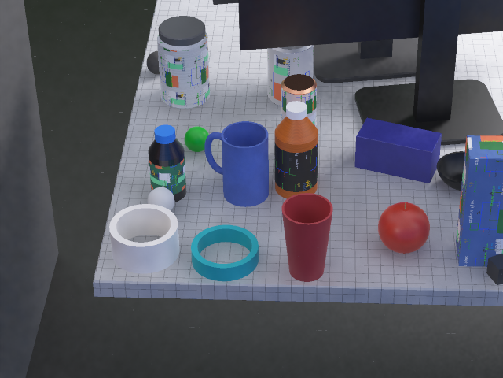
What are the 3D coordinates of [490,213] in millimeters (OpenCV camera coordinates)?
(320, 33, 1747)

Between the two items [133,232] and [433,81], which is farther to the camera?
[433,81]

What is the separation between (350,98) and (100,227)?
0.943 metres

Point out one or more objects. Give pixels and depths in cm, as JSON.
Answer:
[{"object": "ball", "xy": [161, 198], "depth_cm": 188.2}]

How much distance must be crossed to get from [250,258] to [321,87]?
18.91 inches

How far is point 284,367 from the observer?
2.553 metres

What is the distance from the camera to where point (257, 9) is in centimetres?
194.4

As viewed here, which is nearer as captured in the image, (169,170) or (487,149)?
(487,149)

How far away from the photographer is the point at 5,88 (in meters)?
2.340

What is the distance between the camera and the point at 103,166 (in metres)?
3.094

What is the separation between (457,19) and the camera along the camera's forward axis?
196.2cm

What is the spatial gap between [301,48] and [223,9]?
36.6 centimetres

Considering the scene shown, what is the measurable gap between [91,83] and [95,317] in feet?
2.942

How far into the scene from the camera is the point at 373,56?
222.3 cm

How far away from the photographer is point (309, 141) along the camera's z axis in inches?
73.79

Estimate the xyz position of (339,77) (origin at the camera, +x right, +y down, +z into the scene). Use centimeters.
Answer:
(14.6, -18.6, 217.8)

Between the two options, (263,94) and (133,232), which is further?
(263,94)

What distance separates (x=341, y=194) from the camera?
1.939 metres
